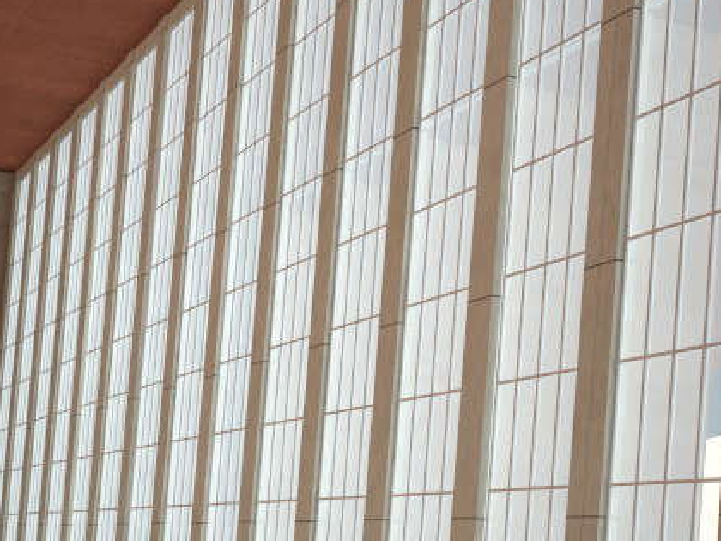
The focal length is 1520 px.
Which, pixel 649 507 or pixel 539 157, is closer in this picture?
pixel 649 507

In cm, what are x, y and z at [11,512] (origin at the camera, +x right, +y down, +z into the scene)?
(-1305, 895, 5557)

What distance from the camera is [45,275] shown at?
54.7 m

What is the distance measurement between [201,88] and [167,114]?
3.04m

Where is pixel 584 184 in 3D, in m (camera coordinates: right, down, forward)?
(3.20, -1.19, 22.52)

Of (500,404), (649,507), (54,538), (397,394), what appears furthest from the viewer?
(54,538)

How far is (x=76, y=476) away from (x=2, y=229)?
1761 cm

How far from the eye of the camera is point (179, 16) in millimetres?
43070

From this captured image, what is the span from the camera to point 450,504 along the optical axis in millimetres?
24573

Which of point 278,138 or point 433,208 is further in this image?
point 278,138

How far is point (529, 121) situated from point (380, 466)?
21.8 feet

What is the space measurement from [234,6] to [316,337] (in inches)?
446

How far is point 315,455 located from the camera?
29.6 metres

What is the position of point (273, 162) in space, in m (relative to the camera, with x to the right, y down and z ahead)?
(-1.93, -2.35, 34.21)

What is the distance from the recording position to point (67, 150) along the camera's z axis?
54.4m

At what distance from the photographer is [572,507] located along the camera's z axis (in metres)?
21.0

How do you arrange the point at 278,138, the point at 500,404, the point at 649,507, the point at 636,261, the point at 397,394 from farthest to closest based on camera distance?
1. the point at 278,138
2. the point at 397,394
3. the point at 500,404
4. the point at 636,261
5. the point at 649,507

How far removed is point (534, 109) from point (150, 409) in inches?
770

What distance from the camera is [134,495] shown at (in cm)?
4106

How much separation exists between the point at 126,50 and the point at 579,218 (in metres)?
27.5

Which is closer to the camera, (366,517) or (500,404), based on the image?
(500,404)

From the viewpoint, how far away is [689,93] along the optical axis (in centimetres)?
2051

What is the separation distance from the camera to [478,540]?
921 inches
